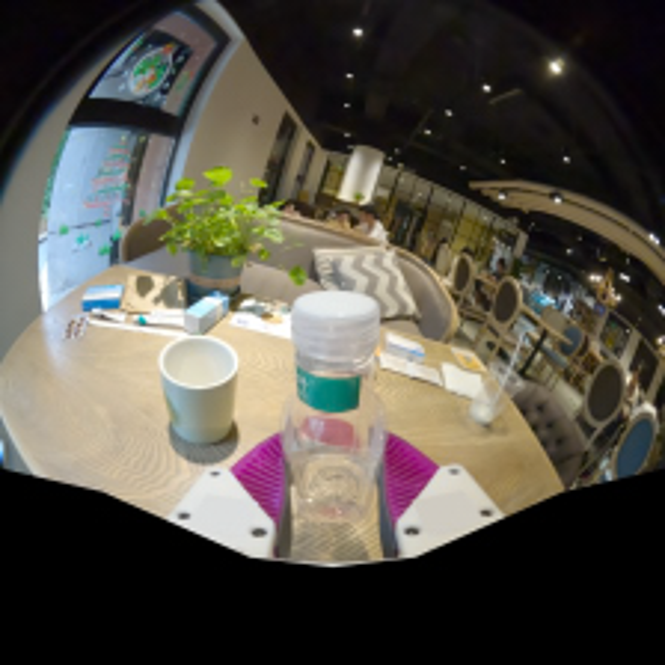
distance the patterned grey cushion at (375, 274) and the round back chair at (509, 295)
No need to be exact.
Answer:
1.64 m
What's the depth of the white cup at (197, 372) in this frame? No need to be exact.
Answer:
0.28 m
